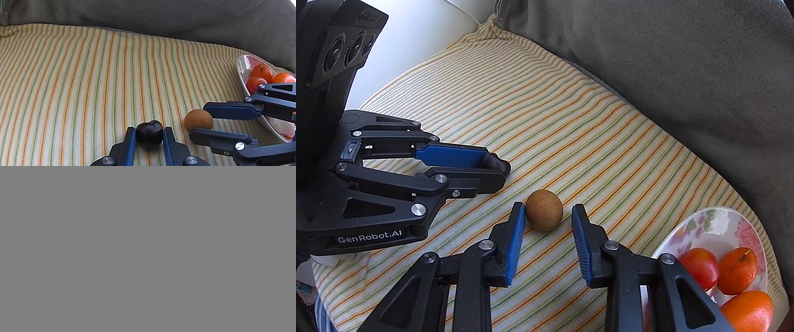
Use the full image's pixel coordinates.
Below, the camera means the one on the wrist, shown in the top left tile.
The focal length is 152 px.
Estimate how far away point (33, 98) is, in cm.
11.6
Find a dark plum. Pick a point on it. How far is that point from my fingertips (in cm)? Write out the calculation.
Where the fingertips would meet: at (149, 131), depth ≈ 13.1 cm
Dark plum: at (149, 134), depth ≈ 11.4 cm
Ahead = object depth − fingertip depth = 11.4 − 13.1 = -1.7 cm
Right of the fingertips ≈ 0.0 cm
Down from the fingertips ≈ -0.3 cm
Straight-line distance = √(ahead² + right² + down²) = √((-1.7)² + 0.0² + (-0.3)²) = 1.7 cm
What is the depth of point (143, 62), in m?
0.18
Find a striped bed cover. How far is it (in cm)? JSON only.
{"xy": [66, 89], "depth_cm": 13.3}
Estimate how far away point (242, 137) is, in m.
0.09
